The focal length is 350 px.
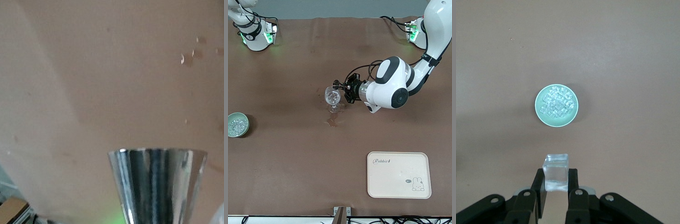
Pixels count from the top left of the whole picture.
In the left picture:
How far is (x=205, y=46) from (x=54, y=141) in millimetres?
331

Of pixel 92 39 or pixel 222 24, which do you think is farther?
pixel 92 39

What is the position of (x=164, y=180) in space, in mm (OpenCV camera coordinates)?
(19, 26, 129)

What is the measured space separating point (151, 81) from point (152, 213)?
245mm

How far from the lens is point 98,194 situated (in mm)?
598

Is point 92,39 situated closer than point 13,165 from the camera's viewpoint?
Yes

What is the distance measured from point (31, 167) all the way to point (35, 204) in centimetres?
16.9

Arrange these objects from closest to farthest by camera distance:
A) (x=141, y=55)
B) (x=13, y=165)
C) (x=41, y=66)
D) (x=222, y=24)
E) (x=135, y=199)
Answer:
1. (x=135, y=199)
2. (x=222, y=24)
3. (x=141, y=55)
4. (x=41, y=66)
5. (x=13, y=165)

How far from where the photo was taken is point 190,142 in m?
0.39

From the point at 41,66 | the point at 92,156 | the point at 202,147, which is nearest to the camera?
the point at 202,147

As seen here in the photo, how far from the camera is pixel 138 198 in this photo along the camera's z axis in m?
0.13

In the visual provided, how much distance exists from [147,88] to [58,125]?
196 millimetres

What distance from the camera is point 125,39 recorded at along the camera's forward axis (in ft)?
1.15

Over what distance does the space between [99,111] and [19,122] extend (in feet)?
0.63

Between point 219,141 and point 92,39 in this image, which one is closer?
point 219,141

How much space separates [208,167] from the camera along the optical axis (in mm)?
392

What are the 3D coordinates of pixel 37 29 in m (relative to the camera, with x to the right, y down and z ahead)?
(-0.079, -0.090, 0.421)

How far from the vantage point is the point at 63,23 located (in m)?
0.39

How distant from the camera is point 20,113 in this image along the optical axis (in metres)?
0.57

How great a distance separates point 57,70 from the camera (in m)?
0.45

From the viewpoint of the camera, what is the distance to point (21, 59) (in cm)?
47.6

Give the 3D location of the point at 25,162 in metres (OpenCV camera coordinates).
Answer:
(-0.157, 0.095, 0.686)

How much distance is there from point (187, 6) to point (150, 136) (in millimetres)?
175
